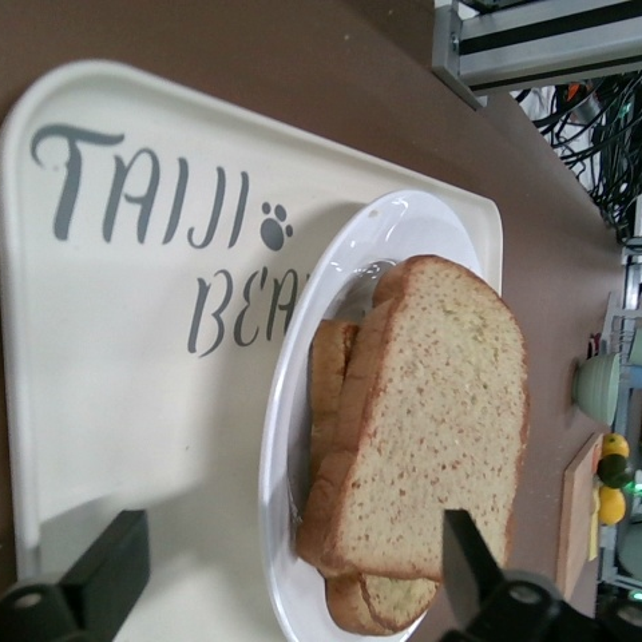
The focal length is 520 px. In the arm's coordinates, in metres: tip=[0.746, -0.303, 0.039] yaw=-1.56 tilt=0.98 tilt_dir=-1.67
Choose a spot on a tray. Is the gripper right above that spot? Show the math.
Tray: pixel (169, 217)
Spot straight below the gripper: (271, 513)
Gap right in the image ≈ -0.002 m
Gap up in the image ≈ 0.096 m
Image right, in the arm's axes = (cos(yaw), sin(yaw)) = (cos(-1.56), sin(-1.56)) = (0.011, -1.000)
Image up, in the arm's axes = (-sin(yaw), cos(yaw)) = (1.000, 0.011)
Move = gap right * image right + gap up * image up = -0.002 * (0.011, -1.000) + 0.096 * (1.000, 0.011) = (0.096, 0.003) m
Target = tip + move = (0.746, -0.303) + (0.096, 0.003) = (0.842, -0.300) m
Length of the move = sqrt(0.096^2 + 0.003^2) = 0.096 m
Lined up (within 0.02 m)? 0.096 >= 0.02, so no
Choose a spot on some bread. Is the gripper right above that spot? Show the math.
Bread: pixel (430, 435)
Spot straight below the gripper: (271, 513)
Gap right in the image ≈ 0.082 m
Gap up in the image ≈ 0.002 m
Image right, in the arm's axes = (cos(yaw), sin(yaw)) = (cos(-1.56), sin(-1.56)) = (0.011, -1.000)
Image up, in the arm's axes = (-sin(yaw), cos(yaw)) = (1.000, 0.011)
Move = gap right * image right + gap up * image up = 0.082 * (0.011, -1.000) + 0.002 * (1.000, 0.011) = (0.003, -0.082) m
Target = tip + move = (0.746, -0.303) + (0.003, -0.082) = (0.749, -0.385) m
Length of the move = sqrt(0.003^2 + (-0.082)^2) = 0.082 m
Lined up (within 0.02 m)? 0.082 >= 0.02, so no
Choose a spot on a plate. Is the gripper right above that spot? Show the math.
Plate: pixel (407, 224)
Spot straight below the gripper: (271, 513)
Gap right in the image ≈ 0.114 m
Gap up in the image ≈ 0.094 m
Image right, in the arm's axes = (cos(yaw), sin(yaw)) = (cos(-1.56), sin(-1.56)) = (0.011, -1.000)
Image up, in the arm's axes = (-sin(yaw), cos(yaw)) = (1.000, 0.011)
Move = gap right * image right + gap up * image up = 0.114 * (0.011, -1.000) + 0.094 * (1.000, 0.011) = (0.095, -0.113) m
Target = tip + move = (0.746, -0.303) + (0.095, -0.113) = (0.841, -0.416) m
Length of the move = sqrt(0.095^2 + (-0.113)^2) = 0.148 m
Lined up (within 0.02 m)? 0.148 >= 0.02, so no
